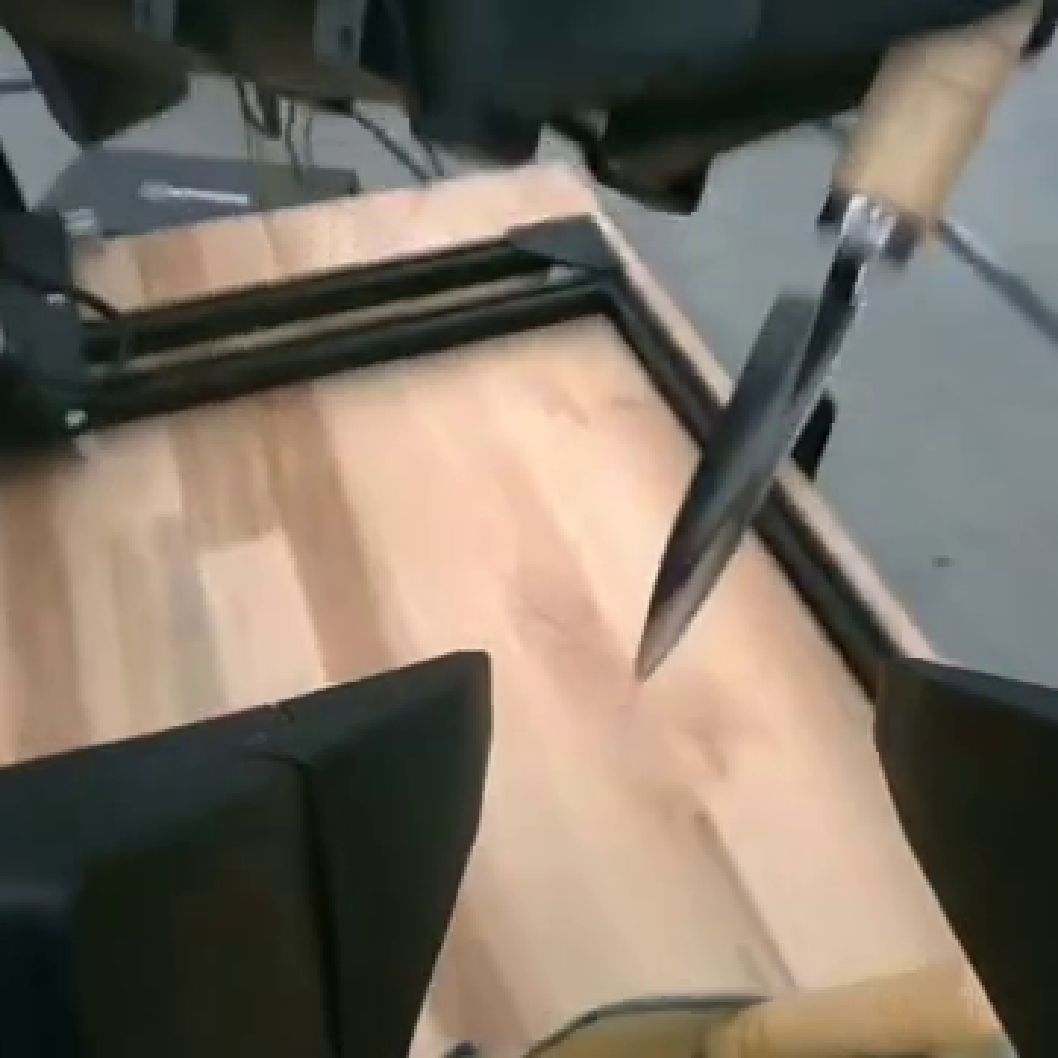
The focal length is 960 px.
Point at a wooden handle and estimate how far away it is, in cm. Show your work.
Pixel: (944, 74)
Opposite edges: (879, 67), (987, 121)
Span in pixels = sqrt((987 - 879)**2 + (121 - 67)**2) = 121 px
True span ~ 1.8 cm
Distance = focal length * true span / span in pixels = 960 * 1.8 / 121 = 14.3 cm
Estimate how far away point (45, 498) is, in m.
0.487
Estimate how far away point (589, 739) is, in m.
0.413
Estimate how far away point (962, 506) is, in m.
1.705
